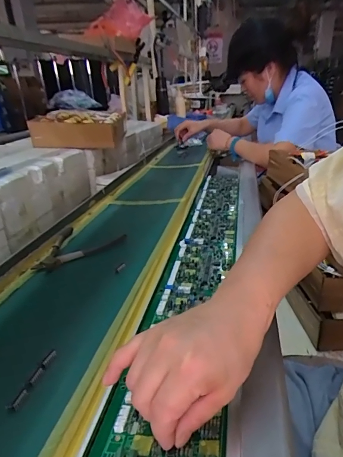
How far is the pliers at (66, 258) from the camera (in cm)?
56.1
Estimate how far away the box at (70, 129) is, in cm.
114.8
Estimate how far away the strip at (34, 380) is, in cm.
31.0
